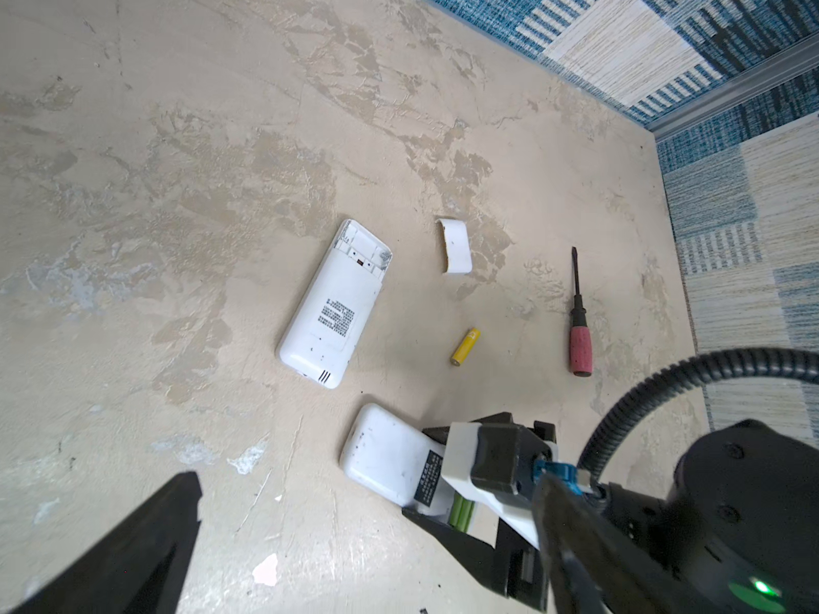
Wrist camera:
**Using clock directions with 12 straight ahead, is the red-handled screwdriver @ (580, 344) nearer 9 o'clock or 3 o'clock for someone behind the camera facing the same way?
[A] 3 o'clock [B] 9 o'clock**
[A]

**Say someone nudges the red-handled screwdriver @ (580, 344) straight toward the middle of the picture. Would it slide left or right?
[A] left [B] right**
[A]

